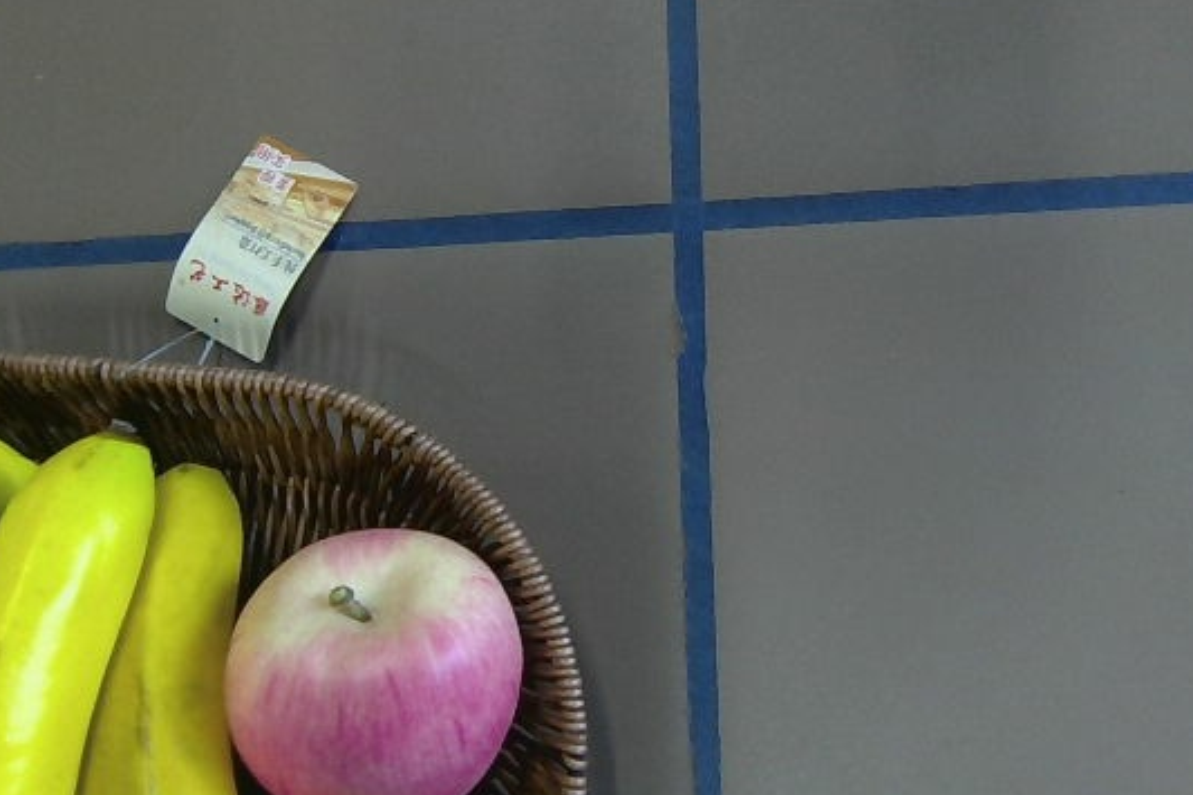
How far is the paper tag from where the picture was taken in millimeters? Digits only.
361
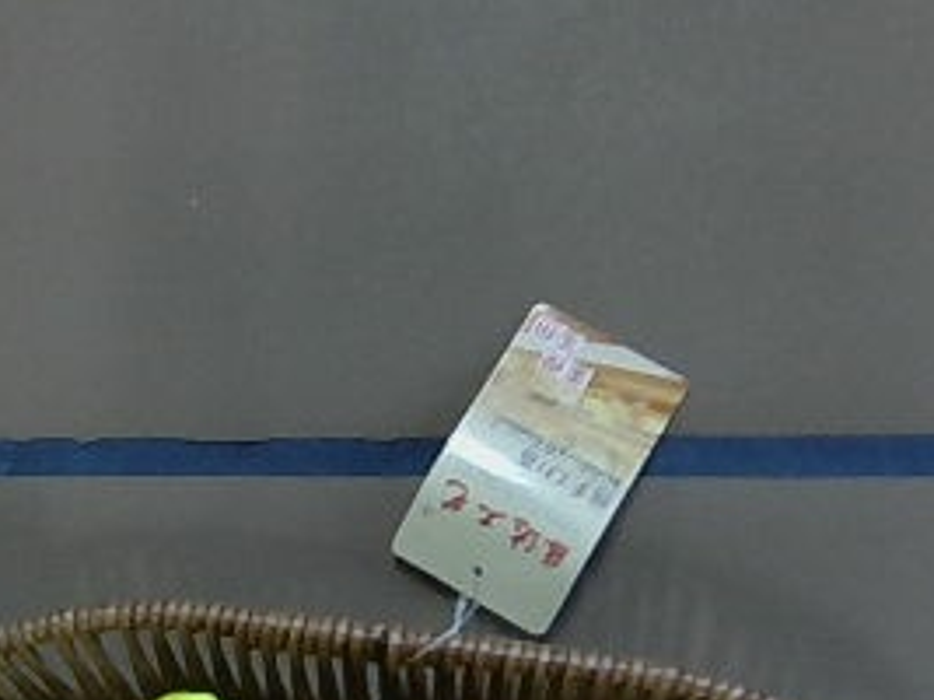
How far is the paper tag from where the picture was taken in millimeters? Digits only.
389
